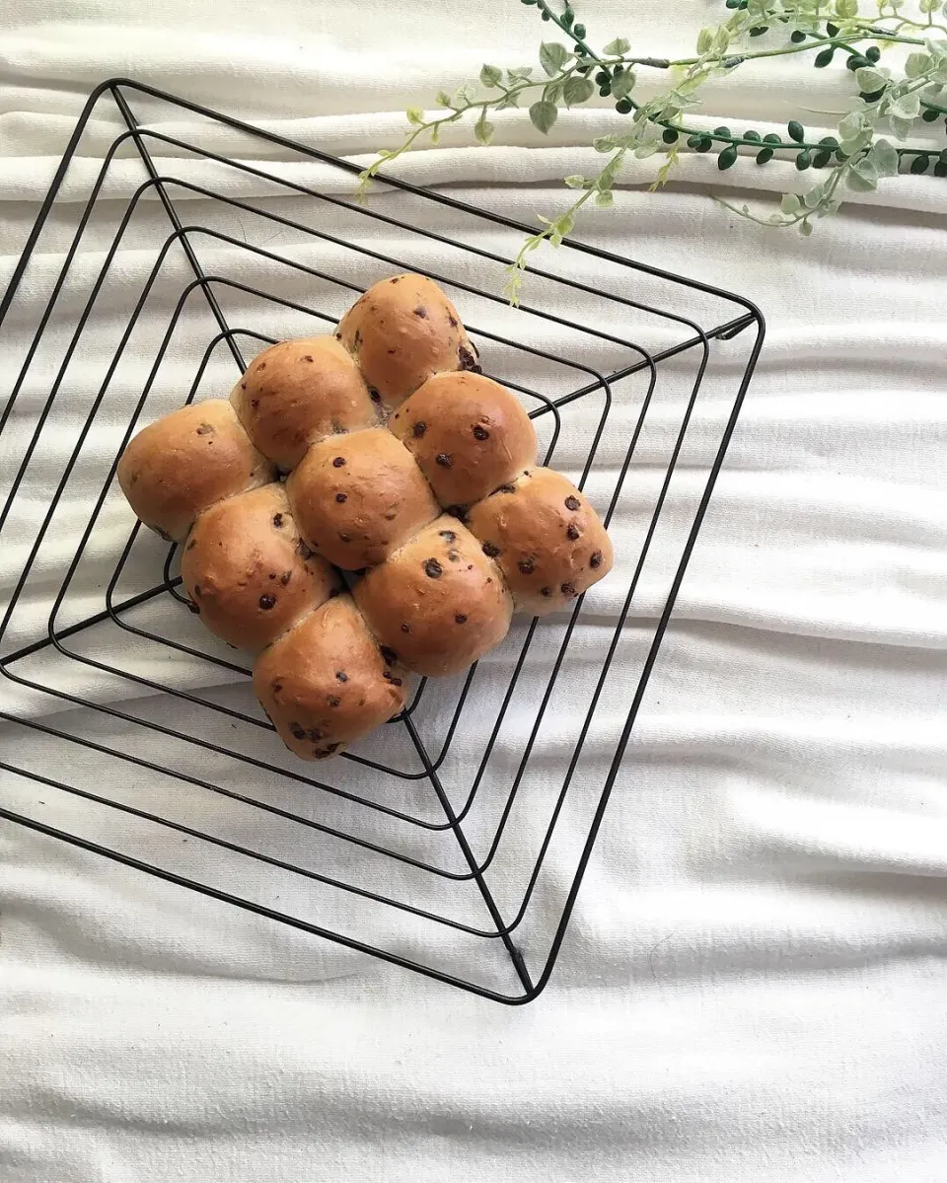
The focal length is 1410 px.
estimated 3D distance, the cluster of rolls seen at 363,512 to the bread roll seen at 252,569: 5.2 cm
the bread roll seen at 252,569 depth estimate: 58.2 cm
lens-to-cluster of rolls distance: 57.9 cm
pixel 439,826 camera distance: 64.4 cm
pixel 493,326 depth estimate: 67.6 cm
pixel 49,101 depth (from camera): 68.1 cm
camera-to-pixel 516,758 distance: 66.2 cm
